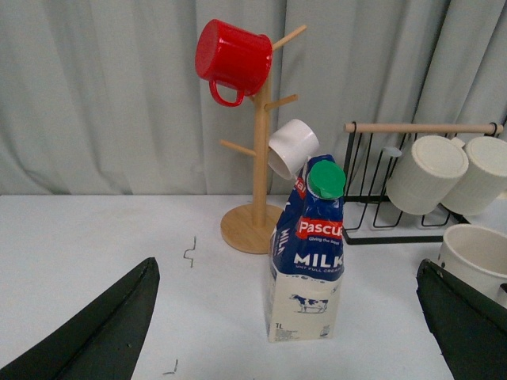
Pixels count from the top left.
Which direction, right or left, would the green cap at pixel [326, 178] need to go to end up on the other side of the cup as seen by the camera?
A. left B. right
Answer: A
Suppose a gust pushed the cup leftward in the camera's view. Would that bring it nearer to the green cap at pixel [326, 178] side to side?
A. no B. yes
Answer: A
